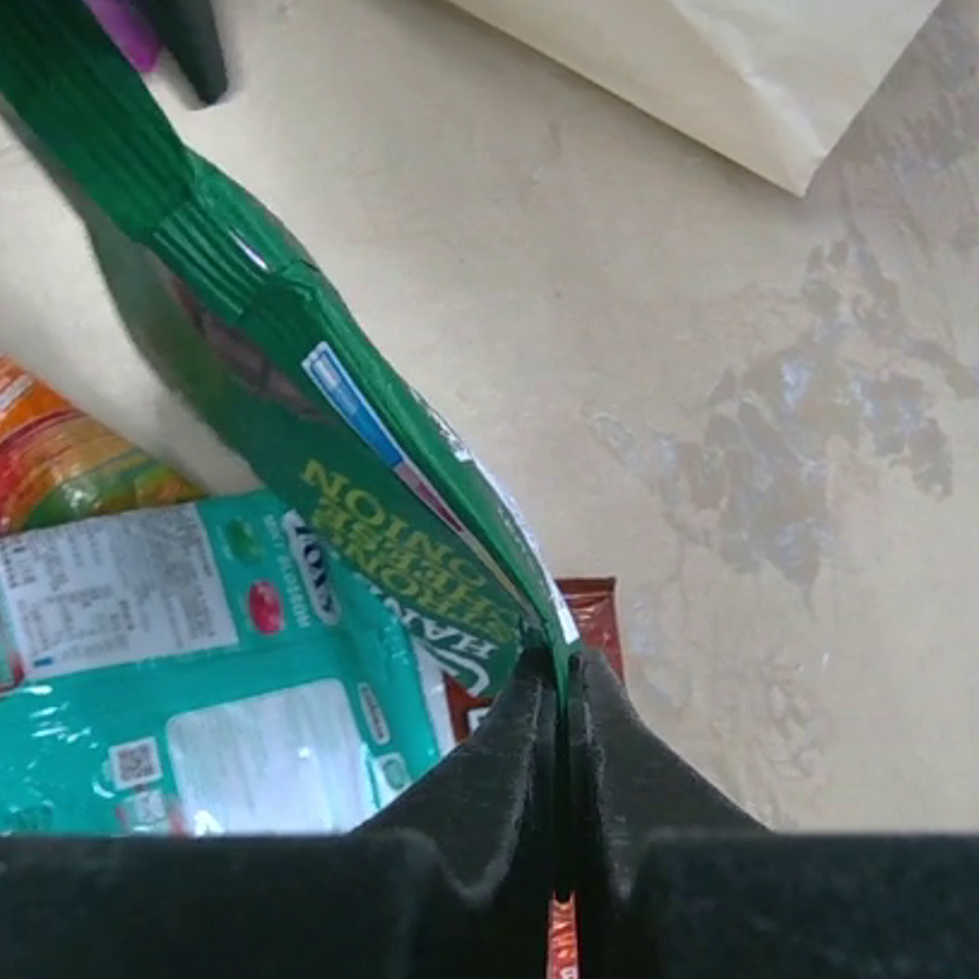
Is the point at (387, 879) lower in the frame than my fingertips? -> yes
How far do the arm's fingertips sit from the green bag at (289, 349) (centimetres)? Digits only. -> 6
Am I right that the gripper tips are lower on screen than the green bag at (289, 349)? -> yes
